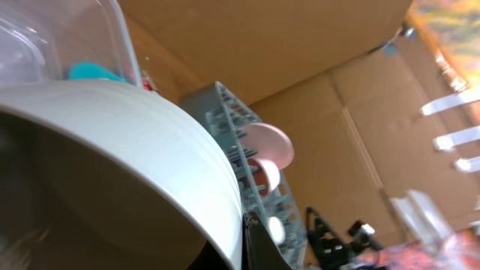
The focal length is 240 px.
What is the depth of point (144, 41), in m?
0.524
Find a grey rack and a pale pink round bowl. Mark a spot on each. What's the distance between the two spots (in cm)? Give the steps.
Grey rack: pixel (220, 112), depth ≈ 55.6 cm
Pale pink round bowl: pixel (265, 139), depth ≈ 69.7 cm
Gap across the image ≈ 13.2 cm
Depth gap = 69.7 − 55.6 = 14.1 cm
Total distance = √(gap across the image² + depth gap²) = √(13.2² + 14.1²) = 19.3 cm
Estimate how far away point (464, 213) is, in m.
0.898
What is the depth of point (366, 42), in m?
0.984
